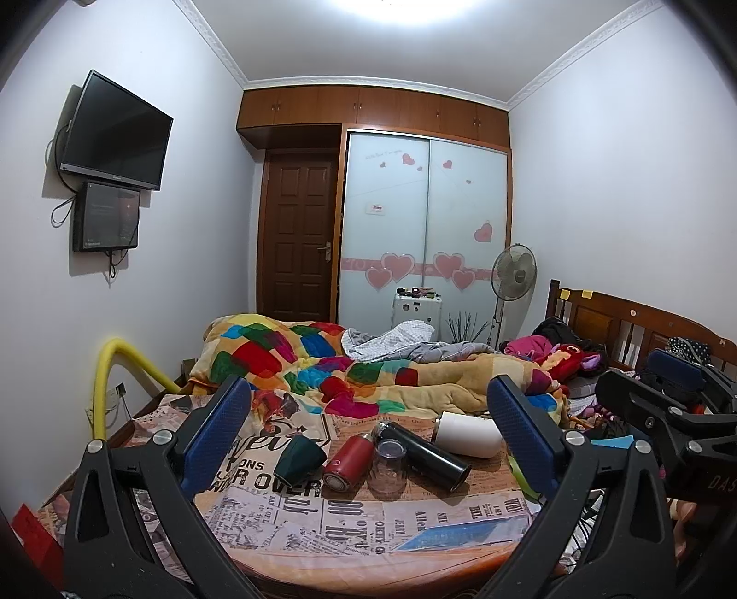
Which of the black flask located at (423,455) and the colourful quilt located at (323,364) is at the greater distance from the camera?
the colourful quilt
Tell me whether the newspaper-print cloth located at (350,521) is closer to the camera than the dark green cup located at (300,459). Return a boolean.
true
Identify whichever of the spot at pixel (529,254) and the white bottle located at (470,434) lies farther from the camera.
the spot at pixel (529,254)
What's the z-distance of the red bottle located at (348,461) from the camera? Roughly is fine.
approximately 42 cm
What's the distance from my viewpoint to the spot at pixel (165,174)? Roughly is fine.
approximately 126 cm
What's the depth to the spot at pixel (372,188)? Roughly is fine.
approximately 227 cm
